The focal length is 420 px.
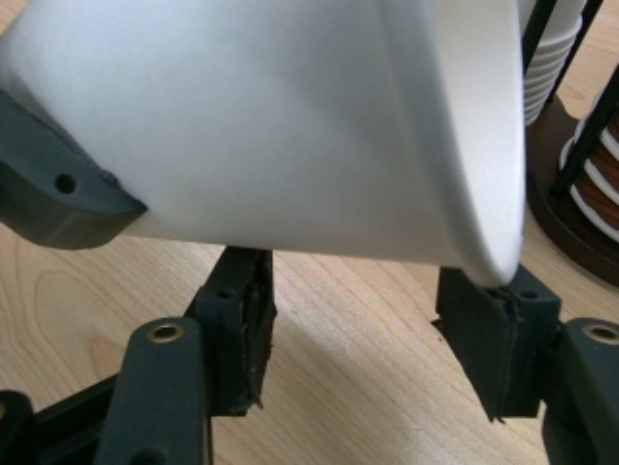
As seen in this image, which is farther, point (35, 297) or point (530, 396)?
point (35, 297)

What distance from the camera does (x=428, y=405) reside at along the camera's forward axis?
14.1cm

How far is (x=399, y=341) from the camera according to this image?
0.510 feet

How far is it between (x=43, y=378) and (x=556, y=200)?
0.708ft

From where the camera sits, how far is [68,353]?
15.8 cm

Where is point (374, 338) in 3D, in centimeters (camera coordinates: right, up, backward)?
(2.4, -4.0, -15.7)

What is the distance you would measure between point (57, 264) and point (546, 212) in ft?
0.703

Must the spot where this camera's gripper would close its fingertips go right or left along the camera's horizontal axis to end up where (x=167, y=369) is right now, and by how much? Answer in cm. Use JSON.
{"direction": "left", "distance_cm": 3.1}

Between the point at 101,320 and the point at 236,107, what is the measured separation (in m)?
0.138

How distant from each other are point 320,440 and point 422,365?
44 millimetres

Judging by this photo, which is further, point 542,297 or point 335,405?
point 335,405

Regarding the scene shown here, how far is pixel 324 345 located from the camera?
0.156 meters

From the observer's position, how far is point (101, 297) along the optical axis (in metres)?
0.173

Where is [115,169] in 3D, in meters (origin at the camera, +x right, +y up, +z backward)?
(-0.034, 0.011, -0.074)

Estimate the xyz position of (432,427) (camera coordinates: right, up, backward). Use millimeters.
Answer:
(40, -64, -137)

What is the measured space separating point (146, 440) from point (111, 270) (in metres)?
0.151

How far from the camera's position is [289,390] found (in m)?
0.146

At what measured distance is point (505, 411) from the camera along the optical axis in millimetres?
75

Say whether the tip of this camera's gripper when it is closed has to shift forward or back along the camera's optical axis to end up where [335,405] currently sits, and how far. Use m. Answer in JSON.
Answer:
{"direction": "forward", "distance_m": 0.030}

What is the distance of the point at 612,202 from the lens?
0.159m

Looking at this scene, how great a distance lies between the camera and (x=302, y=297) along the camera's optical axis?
0.169 meters

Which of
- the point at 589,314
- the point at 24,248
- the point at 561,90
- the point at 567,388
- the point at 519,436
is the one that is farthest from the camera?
the point at 561,90

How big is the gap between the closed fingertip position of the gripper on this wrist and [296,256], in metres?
0.071

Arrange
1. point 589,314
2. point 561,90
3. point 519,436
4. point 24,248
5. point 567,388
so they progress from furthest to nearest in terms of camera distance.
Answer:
point 561,90 > point 24,248 > point 589,314 > point 519,436 > point 567,388

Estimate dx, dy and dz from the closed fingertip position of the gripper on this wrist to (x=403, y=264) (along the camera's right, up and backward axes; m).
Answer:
(0.028, -0.007, -0.064)

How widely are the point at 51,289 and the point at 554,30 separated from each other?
9.23 inches

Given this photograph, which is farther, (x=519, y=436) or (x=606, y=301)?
(x=606, y=301)
